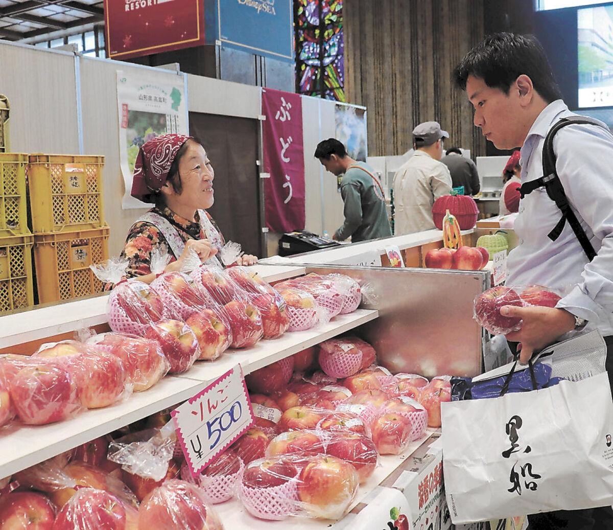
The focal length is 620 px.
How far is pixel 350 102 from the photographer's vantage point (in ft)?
38.8

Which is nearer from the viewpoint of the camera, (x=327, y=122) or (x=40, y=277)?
(x=40, y=277)

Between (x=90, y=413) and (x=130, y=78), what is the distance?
3965mm

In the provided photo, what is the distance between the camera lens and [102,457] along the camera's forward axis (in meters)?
1.33

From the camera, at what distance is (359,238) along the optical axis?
496 centimetres

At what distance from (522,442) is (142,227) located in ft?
5.12

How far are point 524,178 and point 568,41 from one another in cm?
1026

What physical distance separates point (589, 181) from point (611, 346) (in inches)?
15.7

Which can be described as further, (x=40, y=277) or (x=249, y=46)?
(x=249, y=46)

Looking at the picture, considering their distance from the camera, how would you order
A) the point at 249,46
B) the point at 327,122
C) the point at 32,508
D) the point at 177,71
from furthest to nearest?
the point at 327,122 > the point at 249,46 > the point at 177,71 > the point at 32,508

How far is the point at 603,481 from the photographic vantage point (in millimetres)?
1383

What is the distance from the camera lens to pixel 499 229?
3.59 meters

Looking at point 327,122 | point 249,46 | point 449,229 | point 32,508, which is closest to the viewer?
point 32,508

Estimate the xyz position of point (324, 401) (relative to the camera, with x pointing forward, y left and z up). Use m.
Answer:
(1.83, -0.05, -0.40)

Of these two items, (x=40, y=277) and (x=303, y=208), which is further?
(x=303, y=208)

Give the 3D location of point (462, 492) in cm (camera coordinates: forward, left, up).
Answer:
(149, -38, -55)

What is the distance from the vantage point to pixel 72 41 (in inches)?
545

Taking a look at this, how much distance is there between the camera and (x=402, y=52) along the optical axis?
11.7 m

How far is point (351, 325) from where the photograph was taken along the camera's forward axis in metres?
1.94

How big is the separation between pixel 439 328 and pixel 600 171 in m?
0.75

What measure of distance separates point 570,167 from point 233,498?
3.62 ft

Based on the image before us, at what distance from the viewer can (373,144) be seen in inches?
463

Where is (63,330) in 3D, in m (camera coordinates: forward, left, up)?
(1.40, 0.55, -0.15)
